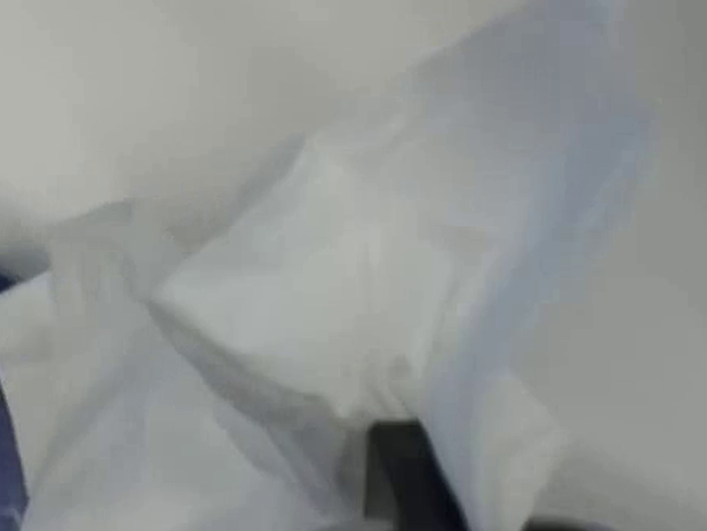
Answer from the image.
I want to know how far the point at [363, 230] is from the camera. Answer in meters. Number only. 0.174
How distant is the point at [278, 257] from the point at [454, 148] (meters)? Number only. 0.030
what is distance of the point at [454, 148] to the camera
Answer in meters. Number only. 0.173
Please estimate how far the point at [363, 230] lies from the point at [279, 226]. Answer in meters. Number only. 0.013
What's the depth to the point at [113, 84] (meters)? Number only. 0.323
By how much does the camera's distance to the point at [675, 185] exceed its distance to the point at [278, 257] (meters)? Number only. 0.136
